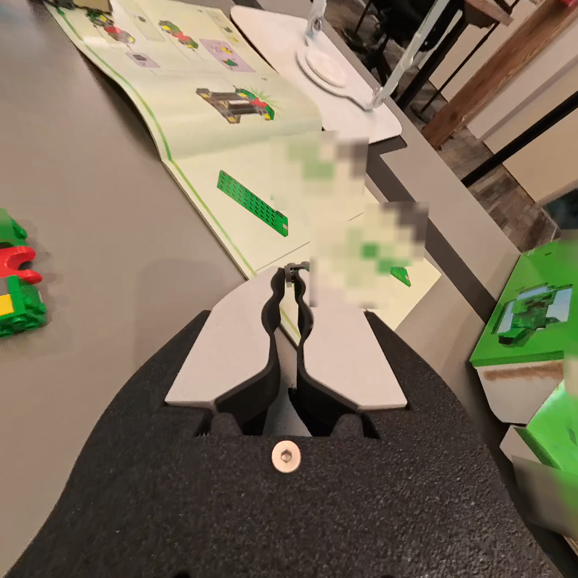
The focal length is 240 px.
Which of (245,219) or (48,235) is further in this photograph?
(245,219)

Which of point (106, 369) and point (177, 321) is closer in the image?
point (106, 369)

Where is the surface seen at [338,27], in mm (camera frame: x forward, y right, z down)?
(2298, 466, -2475)

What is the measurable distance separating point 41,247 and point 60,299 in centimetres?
3.0

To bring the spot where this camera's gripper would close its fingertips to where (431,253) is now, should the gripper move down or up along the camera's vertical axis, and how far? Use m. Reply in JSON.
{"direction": "up", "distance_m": 0.028}

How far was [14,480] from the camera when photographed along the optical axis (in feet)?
0.30

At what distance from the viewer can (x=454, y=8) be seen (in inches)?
61.84

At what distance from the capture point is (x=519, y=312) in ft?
0.74

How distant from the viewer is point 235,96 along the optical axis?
20.5 cm

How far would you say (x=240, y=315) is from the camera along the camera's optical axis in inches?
3.61

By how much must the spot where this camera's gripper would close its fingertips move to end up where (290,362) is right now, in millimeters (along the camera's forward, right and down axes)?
(8, 1, 56)

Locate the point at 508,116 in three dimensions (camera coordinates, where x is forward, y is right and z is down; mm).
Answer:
(2522, 2287, -1799)

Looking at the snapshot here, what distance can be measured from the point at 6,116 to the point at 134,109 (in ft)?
0.23

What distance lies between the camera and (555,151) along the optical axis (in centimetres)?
242.5

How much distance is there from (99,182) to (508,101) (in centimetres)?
377.2

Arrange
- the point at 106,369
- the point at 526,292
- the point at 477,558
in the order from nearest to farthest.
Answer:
the point at 477,558, the point at 106,369, the point at 526,292

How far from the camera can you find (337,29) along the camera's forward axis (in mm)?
2266

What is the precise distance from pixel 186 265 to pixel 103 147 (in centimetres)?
9.7

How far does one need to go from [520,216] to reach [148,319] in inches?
129.62

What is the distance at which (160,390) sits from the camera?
0.216ft

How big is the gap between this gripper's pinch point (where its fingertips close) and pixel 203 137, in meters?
0.13

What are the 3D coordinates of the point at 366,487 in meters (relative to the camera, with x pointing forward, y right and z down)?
(0.045, 0.014, 0.037)

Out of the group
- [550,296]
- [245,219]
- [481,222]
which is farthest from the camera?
[481,222]

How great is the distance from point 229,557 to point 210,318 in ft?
0.21

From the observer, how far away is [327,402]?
6.8 centimetres

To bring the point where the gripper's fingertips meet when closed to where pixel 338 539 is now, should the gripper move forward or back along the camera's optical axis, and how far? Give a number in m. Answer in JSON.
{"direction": "back", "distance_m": 0.104}
